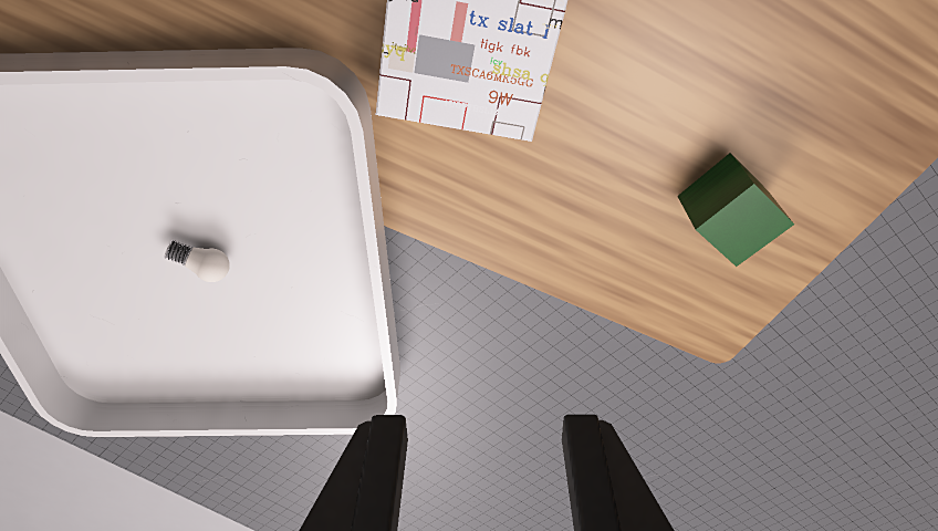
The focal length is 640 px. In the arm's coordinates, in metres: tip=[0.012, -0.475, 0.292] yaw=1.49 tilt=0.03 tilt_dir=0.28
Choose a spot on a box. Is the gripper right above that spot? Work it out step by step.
Box: at (468, 63)
Going straight down, the gripper lands at: (476, 66)
Gap right in the image ~ -0.004 m
Gap up in the image ~ 0.002 m
Image right, in the arm's axes = (cos(yaw), sin(yaw)) = (cos(1.49), sin(1.49)) = (0.081, 0.997)
Image up, in the arm's axes = (-sin(yaw), cos(yaw)) = (-0.997, 0.081)
Move = gap right * image right + gap up * image up = -0.004 * (0.081, 0.997) + 0.002 * (-0.997, 0.081) = (-0.002, -0.004) m
Target = tip + move = (0.012, -0.475) + (-0.002, -0.004) = (0.010, -0.479) m
Distance to move = sqrt((-0.002)**2 + (-0.004)**2) = 0.004 m
Lined up (within 0.02 m)? 0.004 < 0.02, so yes
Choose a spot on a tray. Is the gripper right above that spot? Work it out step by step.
Tray: at (202, 188)
Going straight down, the gripper lands at: (476, 66)
Gap right in the image ~ -0.151 m
Gap up in the image ~ -0.074 m
Image right, in the arm's axes = (cos(yaw), sin(yaw)) = (cos(1.49), sin(1.49)) = (0.081, 0.997)
Image up, in the arm's axes = (-sin(yaw), cos(yaw)) = (-0.997, 0.081)
Move = gap right * image right + gap up * image up = -0.151 * (0.081, 0.997) + (-0.074) * (-0.997, 0.081) = (0.062, -0.157) m
Target = tip + move = (0.012, -0.475) + (0.062, -0.157) = (0.074, -0.632) m
Distance to move = sqrt(0.062**2 + (-0.157)**2) = 0.169 m
Lined up (within 0.02 m)? 0.169 >= 0.02, so no
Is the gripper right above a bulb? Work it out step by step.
Bulb: at (199, 260)
Going straight down, the gripper lands at: (476, 66)
Gap right in the image ~ -0.157 m
Gap up in the image ~ -0.112 m
Image right, in the arm's axes = (cos(yaw), sin(yaw)) = (cos(1.49), sin(1.49)) = (0.081, 0.997)
Image up, in the arm's axes = (-sin(yaw), cos(yaw)) = (-0.997, 0.081)
Move = gap right * image right + gap up * image up = -0.157 * (0.081, 0.997) + (-0.112) * (-0.997, 0.081) = (0.099, -0.166) m
Target = tip + move = (0.012, -0.475) + (0.099, -0.166) = (0.111, -0.641) m
Distance to move = sqrt(0.099**2 + (-0.166)**2) = 0.193 m
Lined up (within 0.02 m)? 0.193 >= 0.02, so no
